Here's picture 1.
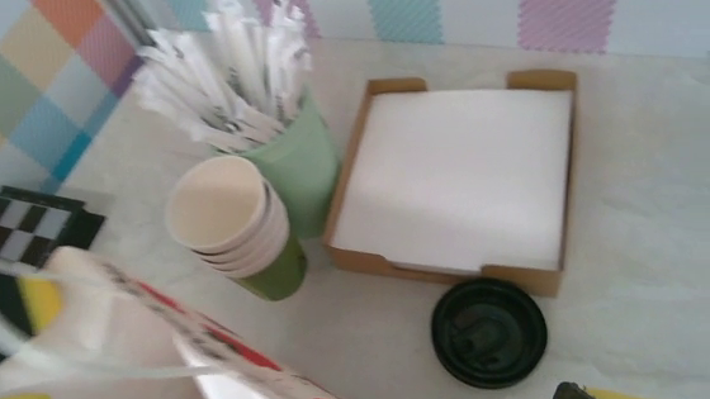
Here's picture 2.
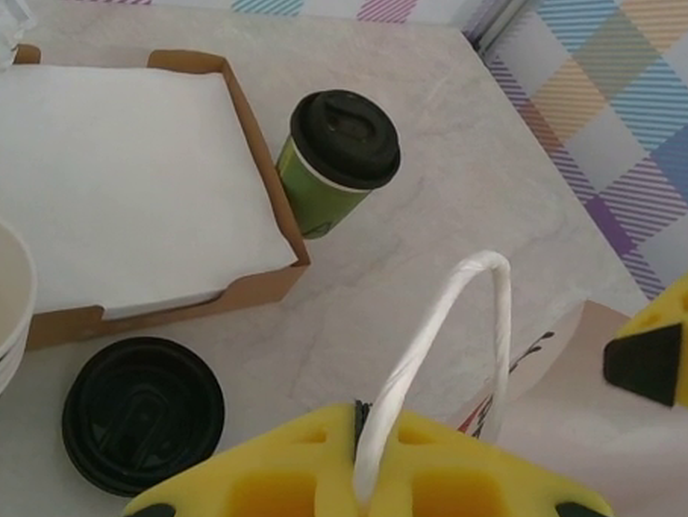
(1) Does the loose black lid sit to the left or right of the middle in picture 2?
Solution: left
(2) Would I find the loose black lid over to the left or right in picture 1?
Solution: right
